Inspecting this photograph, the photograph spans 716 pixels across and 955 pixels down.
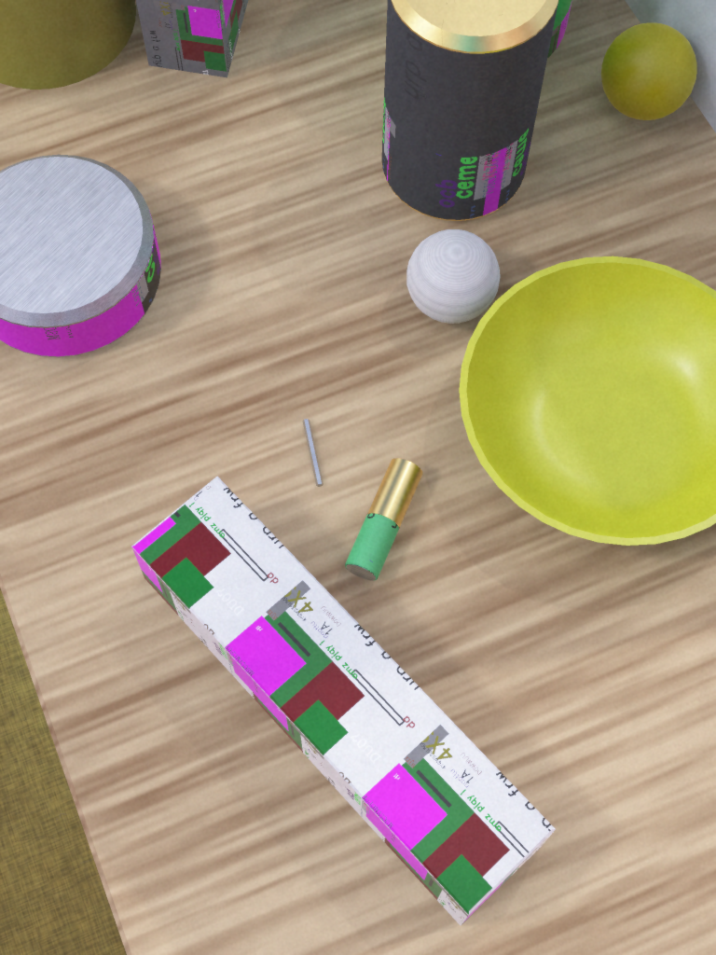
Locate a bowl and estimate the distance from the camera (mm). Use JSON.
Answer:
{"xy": [599, 399], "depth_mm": 605}

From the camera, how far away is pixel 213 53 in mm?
658

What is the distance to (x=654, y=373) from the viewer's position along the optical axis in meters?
0.61

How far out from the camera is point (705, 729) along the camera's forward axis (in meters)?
0.55

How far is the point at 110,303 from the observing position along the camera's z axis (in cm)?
58.9

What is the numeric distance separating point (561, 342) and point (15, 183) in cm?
24.3

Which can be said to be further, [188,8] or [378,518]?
[188,8]

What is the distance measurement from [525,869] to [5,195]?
348mm

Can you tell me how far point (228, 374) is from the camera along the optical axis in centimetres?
61.3

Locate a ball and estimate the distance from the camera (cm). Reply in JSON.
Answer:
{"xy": [649, 71], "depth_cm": 63.0}

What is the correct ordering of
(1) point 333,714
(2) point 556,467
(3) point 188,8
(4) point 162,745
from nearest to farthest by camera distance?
(1) point 333,714
(4) point 162,745
(2) point 556,467
(3) point 188,8

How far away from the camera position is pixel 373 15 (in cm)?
68.9

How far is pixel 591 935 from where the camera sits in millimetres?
524

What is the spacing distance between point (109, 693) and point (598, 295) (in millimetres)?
262

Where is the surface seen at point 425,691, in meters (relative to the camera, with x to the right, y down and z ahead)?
(0.026, 0.084, 0.559)

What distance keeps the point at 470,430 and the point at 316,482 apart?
0.228 feet

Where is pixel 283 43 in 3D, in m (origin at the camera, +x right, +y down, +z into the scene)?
(-0.035, -0.207, 0.682)

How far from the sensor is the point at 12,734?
4.359 ft

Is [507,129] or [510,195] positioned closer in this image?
[507,129]
